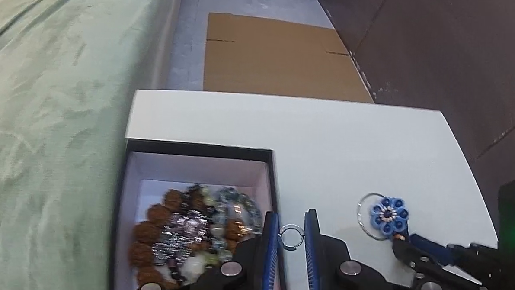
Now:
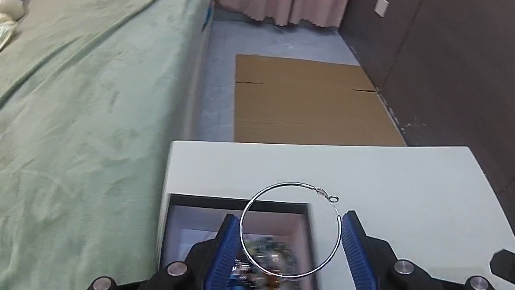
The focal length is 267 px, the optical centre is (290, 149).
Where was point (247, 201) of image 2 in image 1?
[207, 146]
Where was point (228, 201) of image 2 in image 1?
[188, 145]
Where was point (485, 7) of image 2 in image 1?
out of view
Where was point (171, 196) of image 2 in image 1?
[129, 141]
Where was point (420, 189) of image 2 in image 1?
[390, 148]
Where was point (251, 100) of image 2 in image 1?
[221, 57]
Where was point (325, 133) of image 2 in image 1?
[295, 93]
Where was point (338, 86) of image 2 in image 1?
[311, 48]
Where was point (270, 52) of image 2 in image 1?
[243, 11]
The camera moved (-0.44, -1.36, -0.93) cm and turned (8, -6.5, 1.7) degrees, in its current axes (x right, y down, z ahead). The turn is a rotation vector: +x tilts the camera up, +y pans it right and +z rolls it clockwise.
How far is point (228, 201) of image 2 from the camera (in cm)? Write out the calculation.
Same point in image 1: (188, 145)
Lens distortion: too large to triangulate
Depth by eye ≈ 18.8 cm
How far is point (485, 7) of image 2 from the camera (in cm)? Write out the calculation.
Same point in image 1: out of view, so can't triangulate
Depth by eye ≈ 57.9 cm
